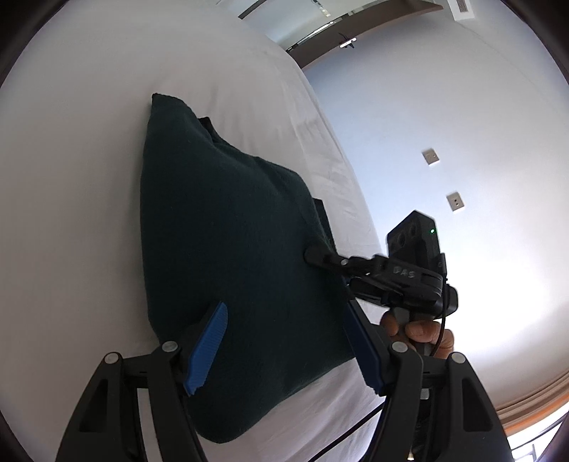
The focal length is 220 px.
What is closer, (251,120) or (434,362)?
(434,362)

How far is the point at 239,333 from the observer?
13.1cm

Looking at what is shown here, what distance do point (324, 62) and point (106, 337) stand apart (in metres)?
1.89

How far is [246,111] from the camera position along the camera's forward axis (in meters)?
0.26

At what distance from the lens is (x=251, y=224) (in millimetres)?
160

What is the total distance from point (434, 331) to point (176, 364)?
0.20m

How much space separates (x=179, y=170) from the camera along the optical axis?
127 millimetres

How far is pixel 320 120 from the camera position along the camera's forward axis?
514mm

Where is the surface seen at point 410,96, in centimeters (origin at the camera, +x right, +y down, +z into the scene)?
(73.9, -86.5, 88.5)

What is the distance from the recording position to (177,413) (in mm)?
41

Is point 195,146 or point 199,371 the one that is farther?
point 195,146

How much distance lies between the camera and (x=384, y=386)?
5.7cm

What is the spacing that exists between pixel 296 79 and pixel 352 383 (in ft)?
2.60

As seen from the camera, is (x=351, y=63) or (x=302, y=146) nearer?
(x=302, y=146)

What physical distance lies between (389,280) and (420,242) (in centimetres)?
6.6

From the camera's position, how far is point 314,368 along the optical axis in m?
0.17

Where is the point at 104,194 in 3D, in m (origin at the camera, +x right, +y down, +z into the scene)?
(-0.112, -0.032, 0.100)
